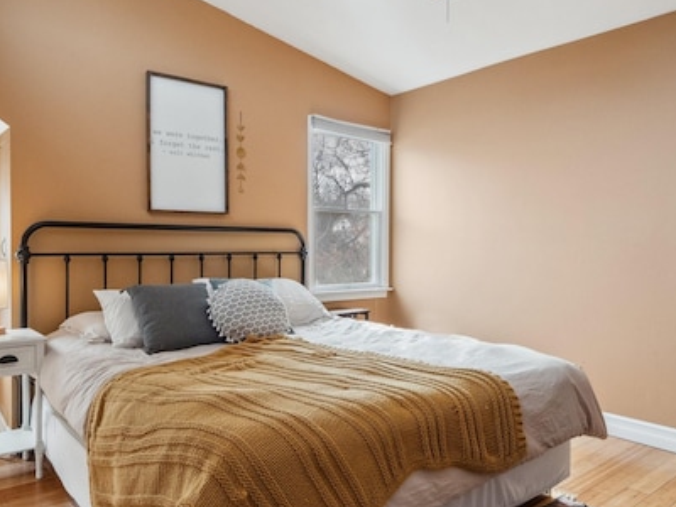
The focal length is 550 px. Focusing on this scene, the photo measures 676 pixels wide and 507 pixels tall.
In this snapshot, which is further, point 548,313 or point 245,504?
point 548,313

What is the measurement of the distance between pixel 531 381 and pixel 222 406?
1308mm

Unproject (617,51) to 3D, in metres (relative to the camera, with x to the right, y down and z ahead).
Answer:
(1.70, -1.24, 3.63)

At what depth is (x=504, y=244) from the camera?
4.18m

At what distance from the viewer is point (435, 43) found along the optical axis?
156 inches

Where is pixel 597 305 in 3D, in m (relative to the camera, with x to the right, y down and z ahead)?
(1.64, 0.33, 3.75)

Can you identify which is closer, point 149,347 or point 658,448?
point 149,347

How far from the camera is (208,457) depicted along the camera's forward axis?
56.5 inches

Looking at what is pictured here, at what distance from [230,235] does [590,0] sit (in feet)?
8.59

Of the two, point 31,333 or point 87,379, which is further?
point 31,333

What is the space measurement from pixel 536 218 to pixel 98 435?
3.21 meters

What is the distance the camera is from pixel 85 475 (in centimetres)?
208

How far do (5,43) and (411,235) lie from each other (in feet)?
10.8

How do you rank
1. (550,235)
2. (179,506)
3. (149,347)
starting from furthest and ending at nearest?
(550,235), (149,347), (179,506)

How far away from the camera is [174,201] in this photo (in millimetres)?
3526

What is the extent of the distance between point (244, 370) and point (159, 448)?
2.13 ft

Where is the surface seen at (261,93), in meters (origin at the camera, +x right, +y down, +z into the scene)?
(-0.58, -1.18, 4.01)

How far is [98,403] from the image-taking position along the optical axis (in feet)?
6.43

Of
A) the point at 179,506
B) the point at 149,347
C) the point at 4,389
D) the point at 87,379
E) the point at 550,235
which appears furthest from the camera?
the point at 550,235

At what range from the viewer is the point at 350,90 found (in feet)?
15.1

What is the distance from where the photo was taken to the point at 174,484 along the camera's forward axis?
4.83ft

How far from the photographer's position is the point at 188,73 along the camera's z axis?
3602mm

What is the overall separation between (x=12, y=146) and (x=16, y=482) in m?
1.80
